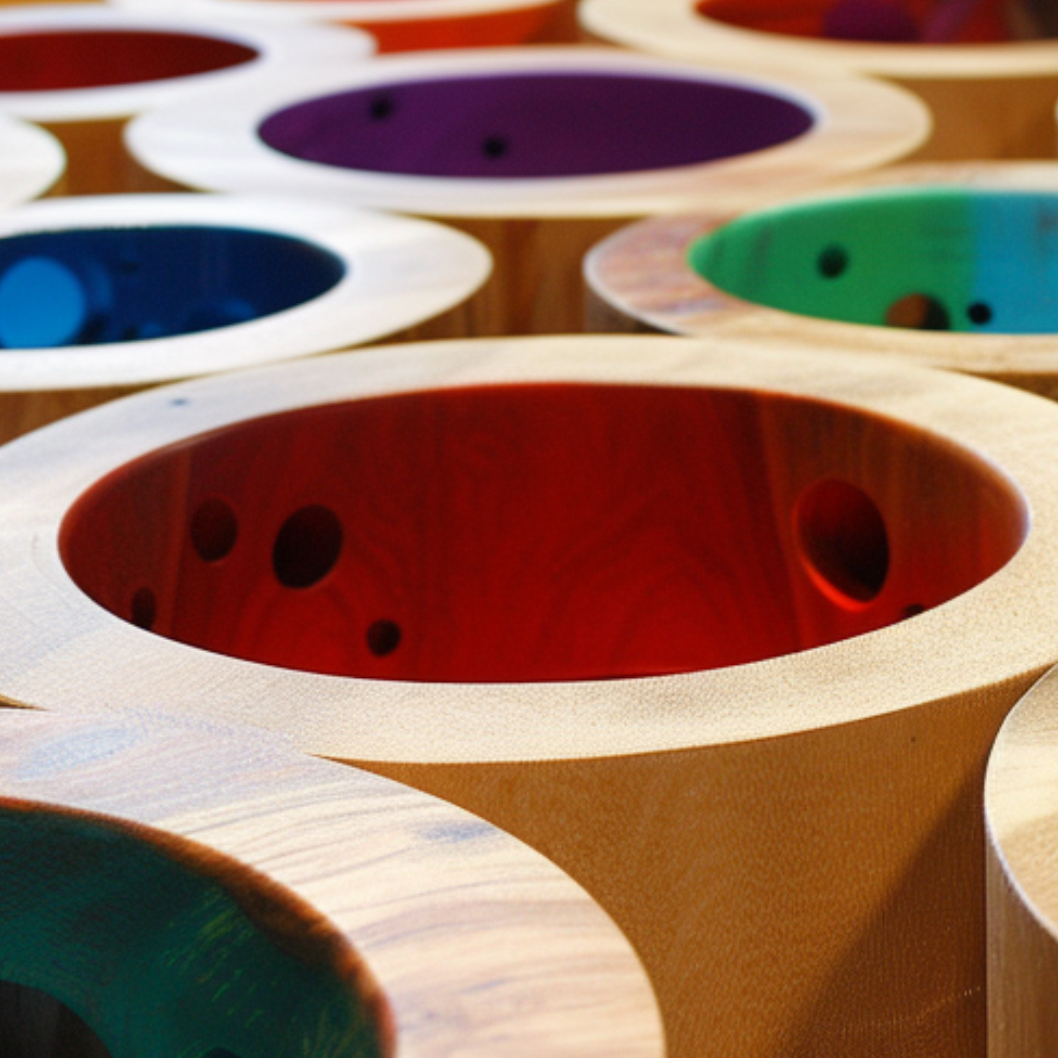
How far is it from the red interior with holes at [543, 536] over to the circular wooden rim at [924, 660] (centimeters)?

around 21.6 cm

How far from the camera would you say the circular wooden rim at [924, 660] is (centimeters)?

around 71.2 cm

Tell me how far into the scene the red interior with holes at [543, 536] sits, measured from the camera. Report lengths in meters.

around 0.900 m

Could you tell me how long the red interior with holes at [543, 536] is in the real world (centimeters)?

around 23.7 cm

